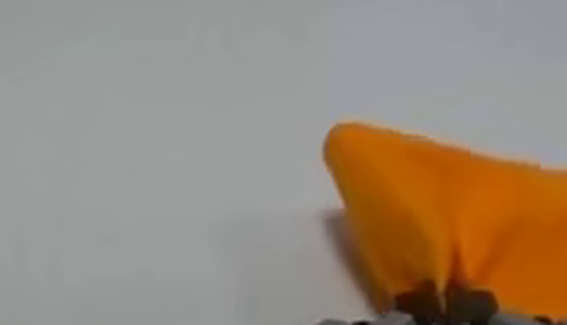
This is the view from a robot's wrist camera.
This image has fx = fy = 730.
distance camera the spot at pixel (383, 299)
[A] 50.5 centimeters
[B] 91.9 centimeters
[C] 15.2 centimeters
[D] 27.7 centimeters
[D] 27.7 centimeters

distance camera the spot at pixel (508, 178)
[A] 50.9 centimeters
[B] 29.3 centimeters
[B] 29.3 centimeters

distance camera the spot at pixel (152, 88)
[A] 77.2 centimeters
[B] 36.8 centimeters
[B] 36.8 centimeters

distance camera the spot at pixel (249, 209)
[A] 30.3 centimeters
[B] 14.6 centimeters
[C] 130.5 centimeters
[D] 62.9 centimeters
[A] 30.3 centimeters

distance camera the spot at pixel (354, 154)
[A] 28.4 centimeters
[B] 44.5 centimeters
[A] 28.4 centimeters

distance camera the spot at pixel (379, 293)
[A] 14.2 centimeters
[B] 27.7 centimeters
[B] 27.7 centimeters

